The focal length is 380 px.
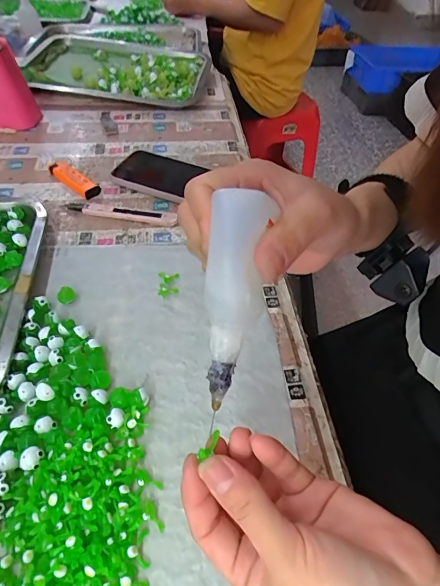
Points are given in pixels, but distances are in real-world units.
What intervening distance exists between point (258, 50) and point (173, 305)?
1.054 meters

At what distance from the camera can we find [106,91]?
0.630 meters

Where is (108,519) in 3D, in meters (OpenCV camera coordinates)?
(-0.070, 0.141, 0.237)

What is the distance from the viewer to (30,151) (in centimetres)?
54.1

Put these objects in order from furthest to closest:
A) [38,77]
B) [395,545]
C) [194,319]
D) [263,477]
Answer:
[38,77], [194,319], [263,477], [395,545]

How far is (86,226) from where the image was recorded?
1.445ft

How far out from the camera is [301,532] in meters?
0.162

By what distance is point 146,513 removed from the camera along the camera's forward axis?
24.5cm

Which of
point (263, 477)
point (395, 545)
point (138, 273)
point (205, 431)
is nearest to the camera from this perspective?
point (395, 545)

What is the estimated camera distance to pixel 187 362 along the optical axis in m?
0.327

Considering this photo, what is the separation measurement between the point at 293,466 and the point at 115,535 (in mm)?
125

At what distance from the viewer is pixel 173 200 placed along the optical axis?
18.53 inches

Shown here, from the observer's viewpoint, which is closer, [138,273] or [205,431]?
[205,431]

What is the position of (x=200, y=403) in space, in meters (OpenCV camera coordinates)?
(-0.015, 0.088, 0.303)

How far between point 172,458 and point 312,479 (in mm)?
113

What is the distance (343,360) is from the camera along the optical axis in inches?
15.87

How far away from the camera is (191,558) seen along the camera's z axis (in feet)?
0.771

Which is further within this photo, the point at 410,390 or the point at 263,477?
the point at 410,390

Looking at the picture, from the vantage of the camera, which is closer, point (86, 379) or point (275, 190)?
point (275, 190)

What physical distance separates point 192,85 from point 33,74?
263 millimetres

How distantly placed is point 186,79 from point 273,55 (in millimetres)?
598

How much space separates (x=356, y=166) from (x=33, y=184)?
2083 millimetres

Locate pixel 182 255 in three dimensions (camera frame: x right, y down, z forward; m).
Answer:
(-0.040, -0.041, 0.411)
